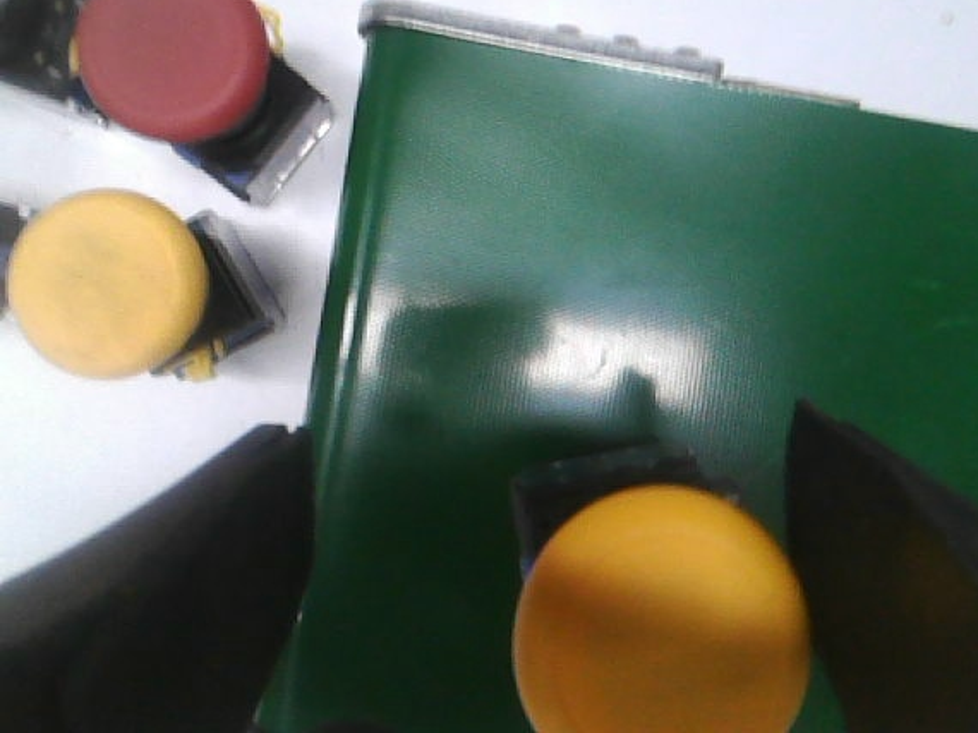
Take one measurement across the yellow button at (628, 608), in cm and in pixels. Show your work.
True span: about 3.5 cm
Endpoints: (517, 608), (805, 608)
Span in pixels = 805 - 517 = 288 px
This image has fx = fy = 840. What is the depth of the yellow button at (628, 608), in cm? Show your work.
Distance from the camera = focal length * true span / span in pixels = 840 * 3.5 / 288 = 10.2 cm
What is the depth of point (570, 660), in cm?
10.2
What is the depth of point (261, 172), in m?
0.227
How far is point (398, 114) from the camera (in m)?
0.182
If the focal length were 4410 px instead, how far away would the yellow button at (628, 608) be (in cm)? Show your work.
Distance from the camera = focal length * true span / span in pixels = 4410 * 3.5 / 288 = 53.6 cm
